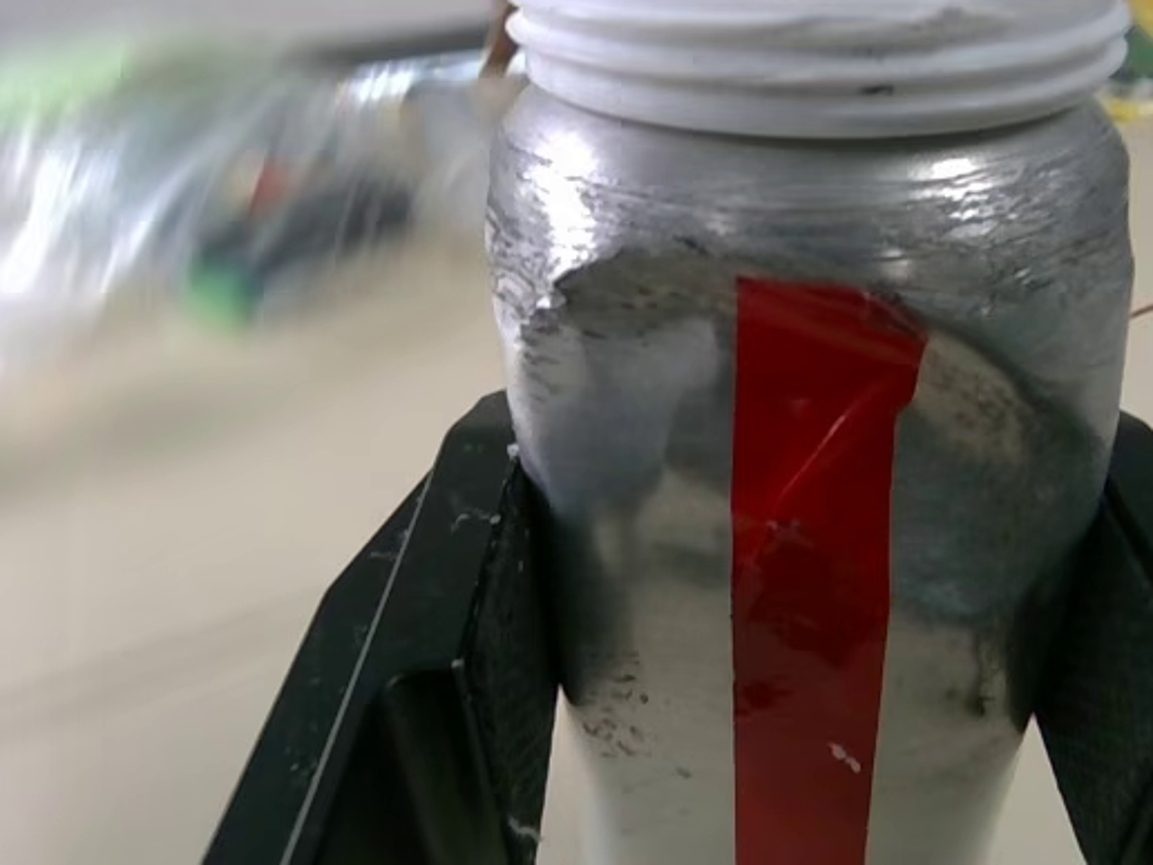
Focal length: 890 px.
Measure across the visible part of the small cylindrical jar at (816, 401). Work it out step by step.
Actual size: about 4.5 cm
Opposite edges: (510, 401), (1118, 401)
Size in the image = 1118 - 510 = 608 px
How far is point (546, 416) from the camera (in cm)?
6.5
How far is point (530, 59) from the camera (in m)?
0.064
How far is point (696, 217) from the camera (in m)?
0.057
